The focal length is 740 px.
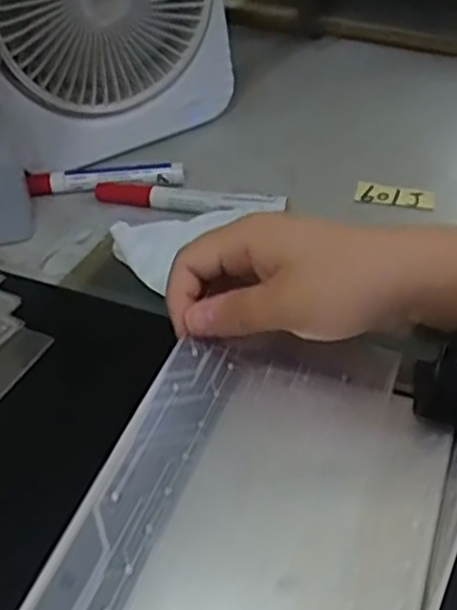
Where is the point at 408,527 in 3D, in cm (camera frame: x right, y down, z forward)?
(7.9, 9.8, 33.0)

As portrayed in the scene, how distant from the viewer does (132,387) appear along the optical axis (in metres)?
0.797

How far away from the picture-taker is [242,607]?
309 millimetres

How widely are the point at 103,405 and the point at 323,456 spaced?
1.521 feet

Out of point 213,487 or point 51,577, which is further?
point 213,487

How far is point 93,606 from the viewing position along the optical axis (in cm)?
29.8

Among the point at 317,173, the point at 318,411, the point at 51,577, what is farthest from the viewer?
the point at 317,173

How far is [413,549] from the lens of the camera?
0.321 meters

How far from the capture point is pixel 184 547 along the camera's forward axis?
1.054 ft

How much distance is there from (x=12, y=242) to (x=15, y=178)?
0.045 meters

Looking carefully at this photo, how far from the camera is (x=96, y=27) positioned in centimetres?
53.2

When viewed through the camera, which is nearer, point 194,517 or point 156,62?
point 194,517

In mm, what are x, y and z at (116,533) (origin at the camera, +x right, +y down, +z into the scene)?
(-46, 95, 317)

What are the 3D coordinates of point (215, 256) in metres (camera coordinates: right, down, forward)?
(-0.007, -0.024, 0.375)

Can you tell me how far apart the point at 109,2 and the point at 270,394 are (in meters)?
0.317

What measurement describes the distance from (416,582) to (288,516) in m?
0.061

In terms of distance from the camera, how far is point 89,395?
2.569 feet

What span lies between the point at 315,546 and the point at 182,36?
0.403m

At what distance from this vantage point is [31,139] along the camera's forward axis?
1.834ft

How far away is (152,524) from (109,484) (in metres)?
0.025

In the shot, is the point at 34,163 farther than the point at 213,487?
Yes

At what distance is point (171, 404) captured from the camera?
0.357 metres

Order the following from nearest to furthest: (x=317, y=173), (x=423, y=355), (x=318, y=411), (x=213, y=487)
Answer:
(x=213, y=487), (x=318, y=411), (x=423, y=355), (x=317, y=173)
